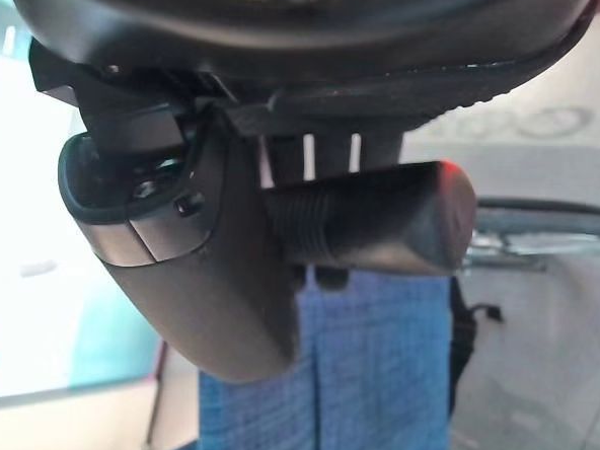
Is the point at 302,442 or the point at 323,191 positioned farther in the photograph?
the point at 302,442

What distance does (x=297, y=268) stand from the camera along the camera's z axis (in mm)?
99

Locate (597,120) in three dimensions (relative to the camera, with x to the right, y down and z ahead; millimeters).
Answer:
(515, -181, 546)

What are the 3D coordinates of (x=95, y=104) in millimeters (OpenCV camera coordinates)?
(-38, -23, 58)

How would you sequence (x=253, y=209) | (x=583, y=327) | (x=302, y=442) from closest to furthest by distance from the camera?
(x=253, y=209)
(x=302, y=442)
(x=583, y=327)

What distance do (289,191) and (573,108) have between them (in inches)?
28.53

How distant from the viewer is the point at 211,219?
0.065m

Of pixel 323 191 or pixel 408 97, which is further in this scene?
pixel 323 191

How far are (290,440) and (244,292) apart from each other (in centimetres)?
16.3

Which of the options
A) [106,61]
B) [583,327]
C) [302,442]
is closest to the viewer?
[106,61]

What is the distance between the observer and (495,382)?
2.033 feet

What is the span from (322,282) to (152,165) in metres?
0.081

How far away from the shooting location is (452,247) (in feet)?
0.251

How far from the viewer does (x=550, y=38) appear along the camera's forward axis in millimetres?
53

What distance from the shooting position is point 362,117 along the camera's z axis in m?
0.075

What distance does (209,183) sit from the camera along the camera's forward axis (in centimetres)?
6.4

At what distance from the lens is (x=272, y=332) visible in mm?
89

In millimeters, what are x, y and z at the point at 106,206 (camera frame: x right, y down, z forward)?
(-38, -4, 60)

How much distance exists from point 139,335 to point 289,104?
83.90 inches

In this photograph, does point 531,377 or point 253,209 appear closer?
point 253,209

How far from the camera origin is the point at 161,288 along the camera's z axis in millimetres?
71

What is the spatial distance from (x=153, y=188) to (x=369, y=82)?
0.151 ft

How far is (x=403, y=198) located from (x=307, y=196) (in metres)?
0.026
